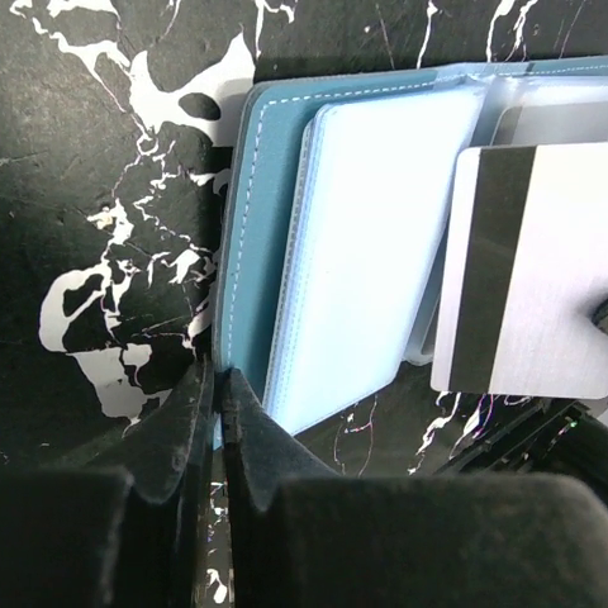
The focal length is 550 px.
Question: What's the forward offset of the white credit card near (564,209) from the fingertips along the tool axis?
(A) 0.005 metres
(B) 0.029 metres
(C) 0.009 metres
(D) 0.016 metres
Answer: B

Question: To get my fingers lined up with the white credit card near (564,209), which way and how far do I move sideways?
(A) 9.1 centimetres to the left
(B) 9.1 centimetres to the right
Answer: B

